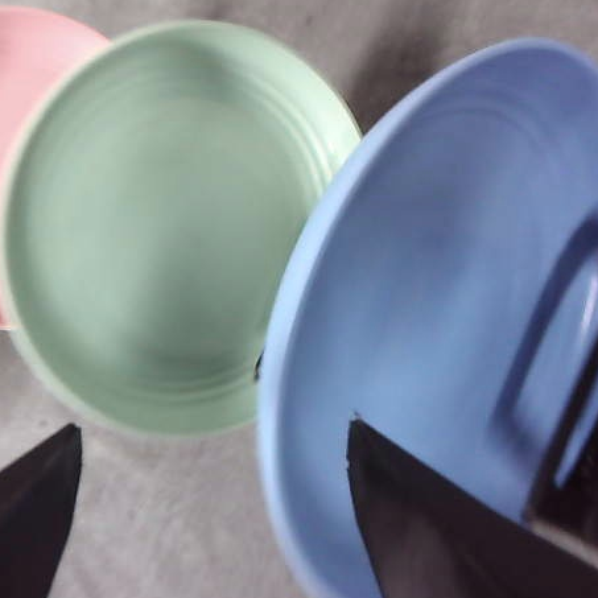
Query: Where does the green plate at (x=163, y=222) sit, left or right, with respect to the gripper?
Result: Hmm, left.
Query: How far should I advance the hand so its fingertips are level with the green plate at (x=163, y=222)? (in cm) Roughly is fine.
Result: 19cm.
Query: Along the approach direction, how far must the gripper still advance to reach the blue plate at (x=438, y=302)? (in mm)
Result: 102mm in the pointing direction.
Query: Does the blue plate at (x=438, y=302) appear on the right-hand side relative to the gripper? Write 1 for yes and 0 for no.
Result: 1
